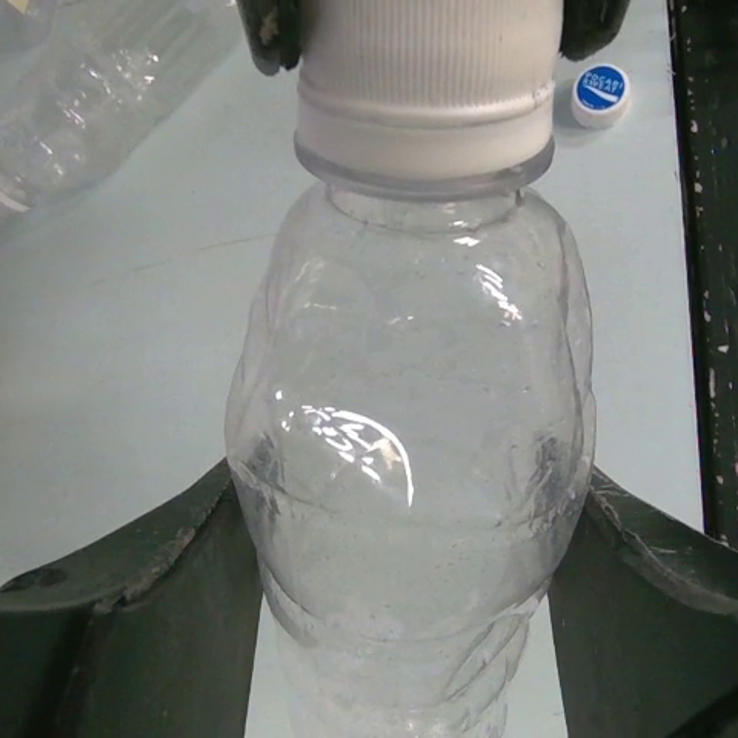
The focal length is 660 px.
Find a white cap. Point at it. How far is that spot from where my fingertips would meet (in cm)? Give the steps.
Where the fingertips would meet: pixel (411, 449), depth ≈ 14.9 cm
White cap: pixel (425, 69), depth ≈ 7.0 cm
Ahead = object depth - fingertip depth = 7.0 - 14.9 = -7.9 cm
Right of the fingertips ≈ 0.3 cm
Down from the fingertips ≈ -5.0 cm
Straight-line distance = √(ahead² + right² + down²) = √((-7.9)² + 0.3² + (-5.0)²) = 9.4 cm
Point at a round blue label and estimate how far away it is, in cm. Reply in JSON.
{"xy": [601, 88], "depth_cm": 34.0}
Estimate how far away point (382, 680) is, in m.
0.110
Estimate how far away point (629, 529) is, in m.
0.092
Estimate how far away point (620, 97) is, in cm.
33.8
